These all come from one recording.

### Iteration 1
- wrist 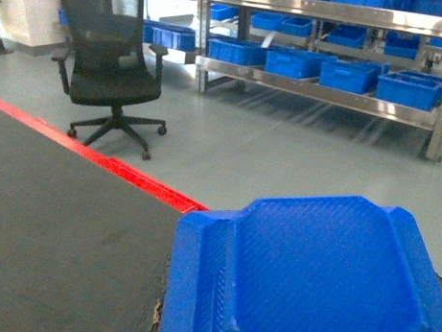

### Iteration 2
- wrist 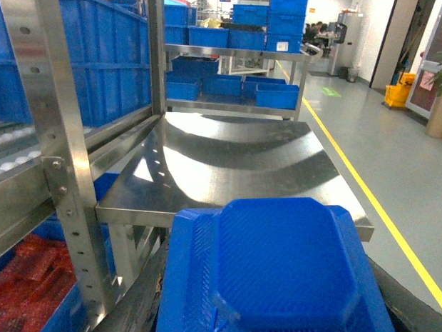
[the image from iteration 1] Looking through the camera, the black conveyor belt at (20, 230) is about 54.9 centimeters away.

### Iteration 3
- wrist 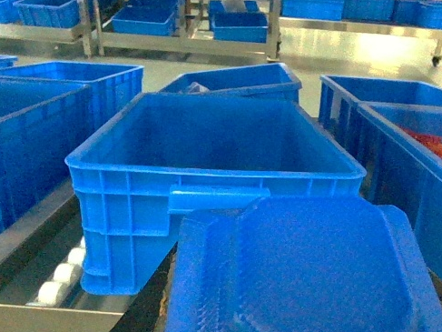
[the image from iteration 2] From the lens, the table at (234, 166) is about 75.0 centimeters away.
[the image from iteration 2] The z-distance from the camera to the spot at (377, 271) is 7.6 centimeters.

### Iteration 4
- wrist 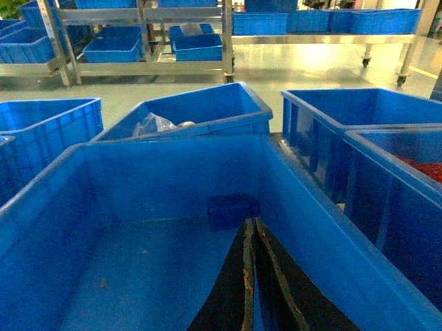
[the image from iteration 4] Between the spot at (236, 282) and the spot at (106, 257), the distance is 41.9 centimeters.
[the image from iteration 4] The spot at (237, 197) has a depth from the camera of 50.0 centimeters.
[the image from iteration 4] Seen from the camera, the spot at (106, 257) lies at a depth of 42.9 centimeters.
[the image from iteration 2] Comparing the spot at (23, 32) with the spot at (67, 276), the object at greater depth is the spot at (67, 276).
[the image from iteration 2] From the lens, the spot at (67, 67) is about 43.4 centimeters away.
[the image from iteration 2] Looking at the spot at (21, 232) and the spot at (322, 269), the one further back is the spot at (21, 232).
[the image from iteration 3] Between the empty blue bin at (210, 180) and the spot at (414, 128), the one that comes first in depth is the empty blue bin at (210, 180).
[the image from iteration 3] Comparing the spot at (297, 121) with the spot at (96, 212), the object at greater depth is the spot at (297, 121).
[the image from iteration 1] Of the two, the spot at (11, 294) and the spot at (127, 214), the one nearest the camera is the spot at (11, 294).
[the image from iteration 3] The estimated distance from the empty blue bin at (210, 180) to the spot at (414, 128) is 57.3 centimeters.
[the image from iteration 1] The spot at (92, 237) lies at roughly 53.8 centimeters from the camera.
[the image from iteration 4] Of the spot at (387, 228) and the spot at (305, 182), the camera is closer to the spot at (305, 182).
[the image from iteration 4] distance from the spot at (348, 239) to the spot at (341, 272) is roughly 3.4 centimeters
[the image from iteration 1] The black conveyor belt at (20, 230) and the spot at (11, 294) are 12.3 centimeters apart.
